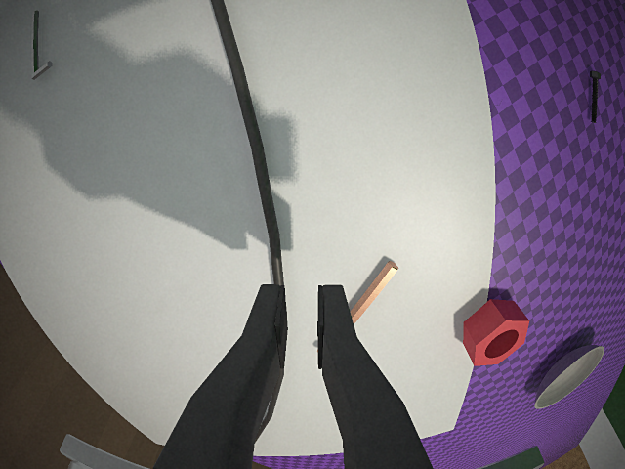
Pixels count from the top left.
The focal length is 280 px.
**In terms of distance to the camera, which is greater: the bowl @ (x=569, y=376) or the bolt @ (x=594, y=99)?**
the bowl

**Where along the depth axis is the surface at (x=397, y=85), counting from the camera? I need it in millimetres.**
95 mm

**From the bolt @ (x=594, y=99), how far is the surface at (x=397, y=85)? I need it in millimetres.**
125 mm

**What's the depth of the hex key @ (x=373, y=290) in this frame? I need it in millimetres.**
130 mm

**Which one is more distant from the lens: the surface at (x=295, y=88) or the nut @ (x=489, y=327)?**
the nut @ (x=489, y=327)

